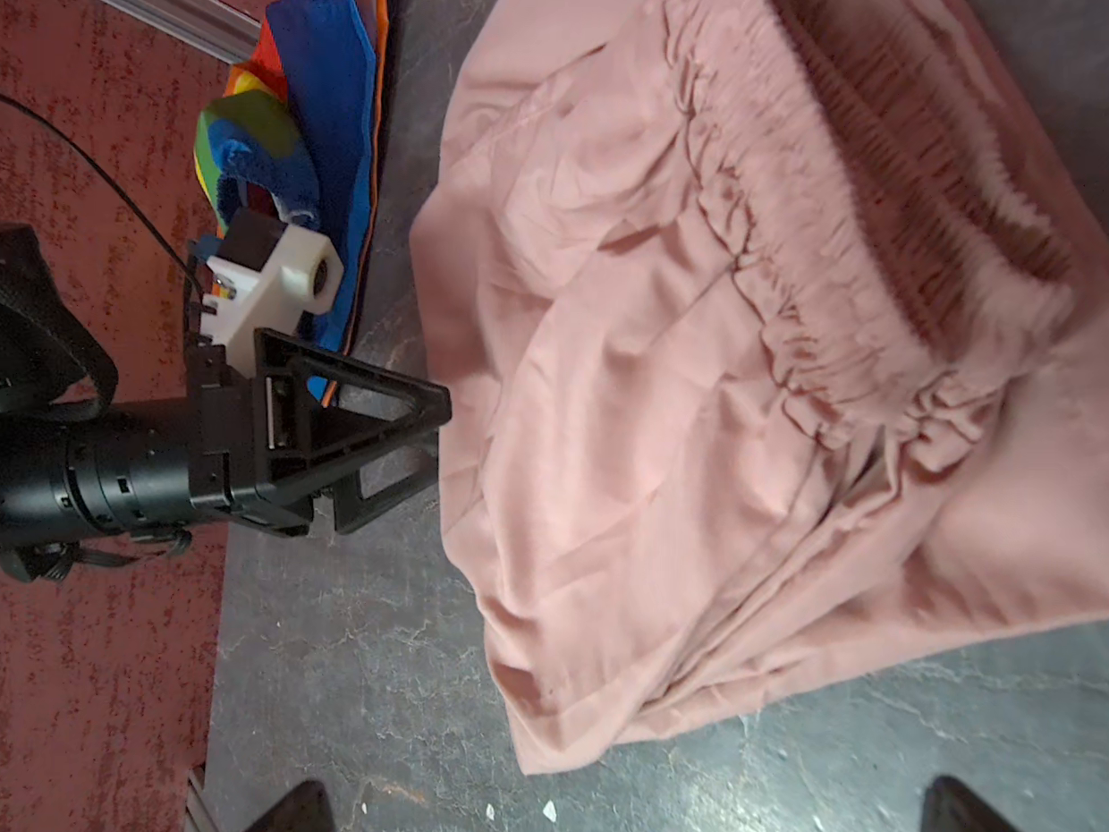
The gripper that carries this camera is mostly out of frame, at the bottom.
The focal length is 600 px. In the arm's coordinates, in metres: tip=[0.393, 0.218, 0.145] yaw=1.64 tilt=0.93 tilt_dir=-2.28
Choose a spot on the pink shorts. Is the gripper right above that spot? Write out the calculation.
Pink shorts: at (697, 374)
Where the gripper would land: (894, 691)
Offset right in the image ≈ -0.044 m
Offset up in the image ≈ 0.095 m
Image right, in the arm's axes = (cos(yaw), sin(yaw)) = (cos(1.64), sin(1.64)) = (-0.069, 0.998)
Image up, in the arm's axes = (-sin(yaw), cos(yaw)) = (-0.998, -0.069)
Move = offset right · image right + offset up · image up = -0.044 · (-0.069, 0.998) + 0.095 · (-0.998, -0.069) = (-0.092, -0.050) m
New position = tip + move = (0.393, 0.218) + (-0.092, -0.050) = (0.301, 0.168) m
Distance to move = √((-0.092)² + (-0.050)²) = 0.105 m
Lined up (within 0.02 m)? 0.105 ≥ 0.02, so no
